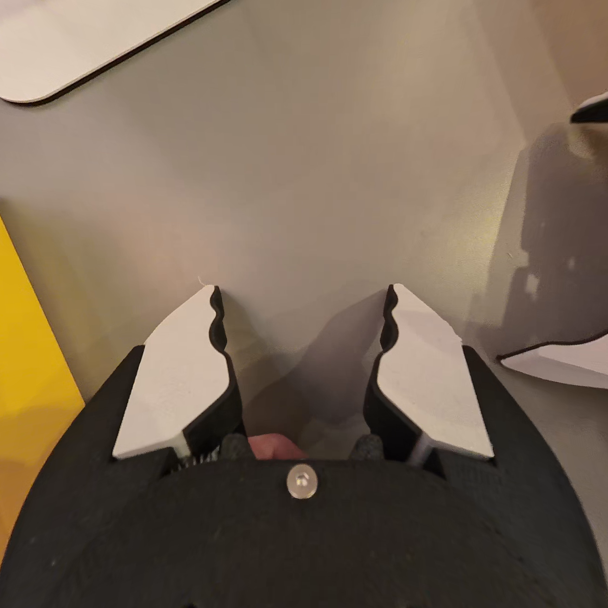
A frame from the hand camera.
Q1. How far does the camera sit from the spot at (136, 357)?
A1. About 3.2 inches.

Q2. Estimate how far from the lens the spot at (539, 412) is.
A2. It's 5.3 inches away.

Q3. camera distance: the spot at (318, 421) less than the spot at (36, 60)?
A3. yes

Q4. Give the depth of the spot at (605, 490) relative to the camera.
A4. It's roughly 5.1 inches from the lens.

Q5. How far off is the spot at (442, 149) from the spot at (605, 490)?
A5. Best guess: 7.9 inches.

